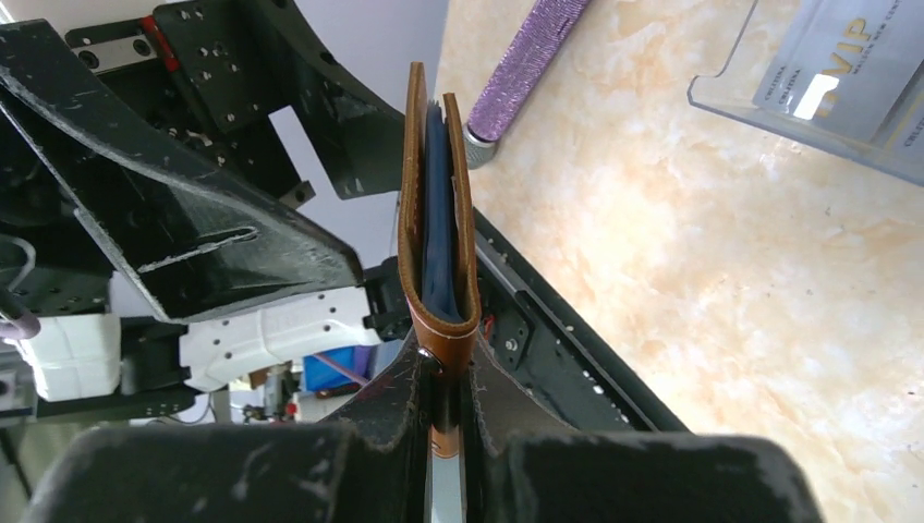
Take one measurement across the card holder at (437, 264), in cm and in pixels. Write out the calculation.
Real size ≈ 1.5 cm
Opposite edges: (399, 261), (475, 256)
Apparent size = √((475 - 399)² + (261 - 256)²) = 76 px
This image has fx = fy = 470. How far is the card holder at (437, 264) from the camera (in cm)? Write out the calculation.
Depth = focal length · real size / apparent size = 470 · 1.5 / 76 = 9.3 cm
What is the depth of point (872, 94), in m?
0.223
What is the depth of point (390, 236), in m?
0.857
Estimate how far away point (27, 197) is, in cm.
21.9
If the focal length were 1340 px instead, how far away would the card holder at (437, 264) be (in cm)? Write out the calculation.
Depth = focal length · real size / apparent size = 1340 · 1.5 / 76 = 26.4 cm
